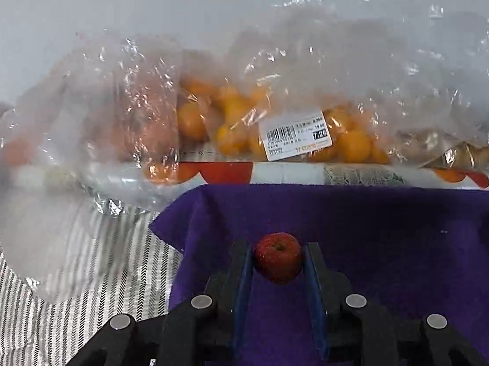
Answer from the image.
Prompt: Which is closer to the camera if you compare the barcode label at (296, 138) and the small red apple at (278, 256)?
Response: The small red apple.

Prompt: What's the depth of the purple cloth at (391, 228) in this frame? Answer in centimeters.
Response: 19.5 cm.

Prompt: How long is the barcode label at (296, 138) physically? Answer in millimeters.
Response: 58 mm.

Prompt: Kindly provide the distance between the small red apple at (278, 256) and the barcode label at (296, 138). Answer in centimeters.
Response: 13.4 cm.

